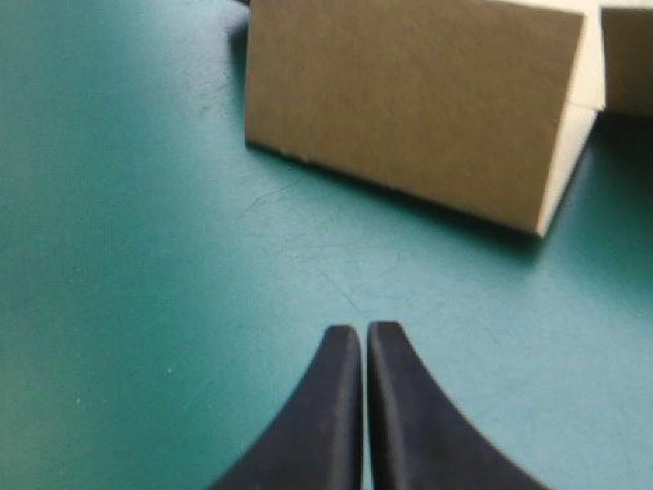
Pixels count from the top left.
Q: i need the depth for pixel column 618, row 240
No need to be exact.
A: Approximately 32 cm.
Q: i need the depth for pixel column 263, row 129
No need to be exact.
A: Approximately 37 cm.
Q: i need the depth for pixel column 83, row 26
No need to be exact.
A: Approximately 48 cm.
Q: i need the depth for pixel column 287, row 396
No need to be exact.
A: Approximately 28 cm.
Q: i need the depth for pixel column 77, row 347
No need to be exact.
A: Approximately 30 cm.
Q: i need the depth for pixel column 1, row 396
No need to be exact.
A: Approximately 29 cm.
Q: What is the depth value of pixel column 23, row 470? No need to be exact.
A: Approximately 27 cm.
